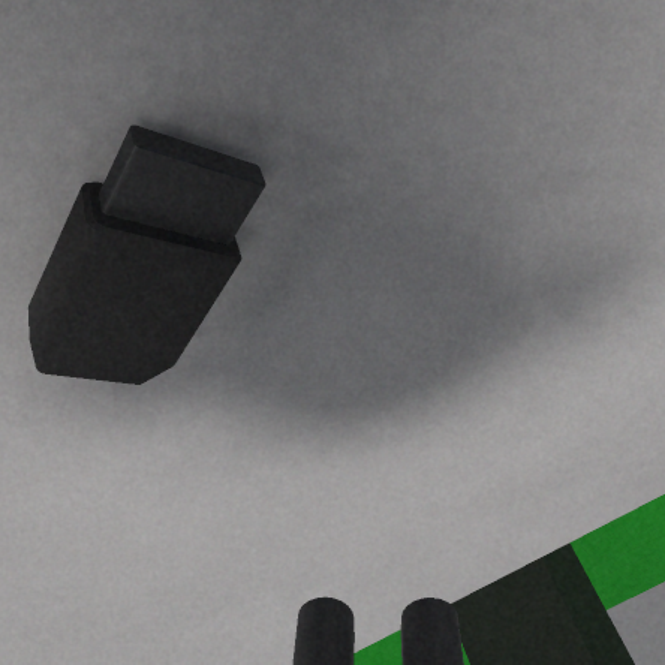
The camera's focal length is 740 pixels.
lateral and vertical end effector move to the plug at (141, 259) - 31 mm to the left; 38 mm up
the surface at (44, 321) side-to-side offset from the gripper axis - 45 mm to the left
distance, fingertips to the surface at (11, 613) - 123 mm
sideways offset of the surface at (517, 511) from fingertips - 45 mm to the right
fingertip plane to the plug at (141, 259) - 23 mm
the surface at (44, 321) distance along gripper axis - 22 mm
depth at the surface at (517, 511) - 227 mm
